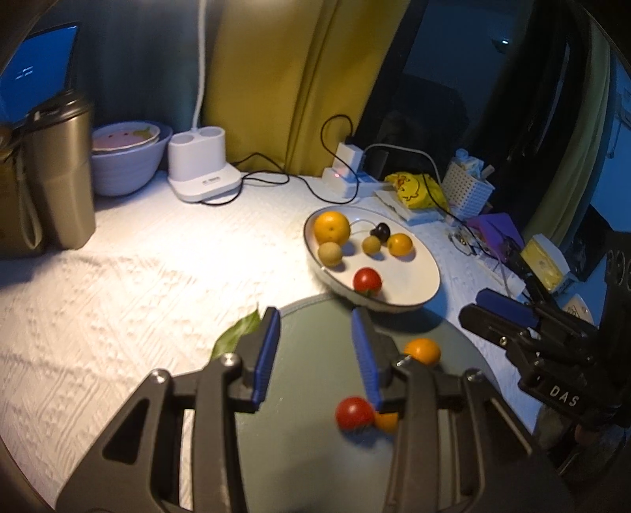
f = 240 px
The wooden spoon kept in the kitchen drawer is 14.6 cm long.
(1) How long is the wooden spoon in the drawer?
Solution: The wooden spoon is 14.6 cm long.
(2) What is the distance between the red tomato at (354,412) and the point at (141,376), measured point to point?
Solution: roughly 6.2 in
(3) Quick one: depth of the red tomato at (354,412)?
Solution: roughly 5.5 in
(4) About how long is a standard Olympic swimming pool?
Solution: 50 metres
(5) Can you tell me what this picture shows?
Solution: A black gripper with blue-lined fingers reaches over a round grey surface holding small red and orange fruits, with a white bowl of more fruit behind it on a table covered by a white cloth.
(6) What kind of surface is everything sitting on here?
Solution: The things are on a table covered with a textured white cloth.
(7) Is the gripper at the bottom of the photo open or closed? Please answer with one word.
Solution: Open
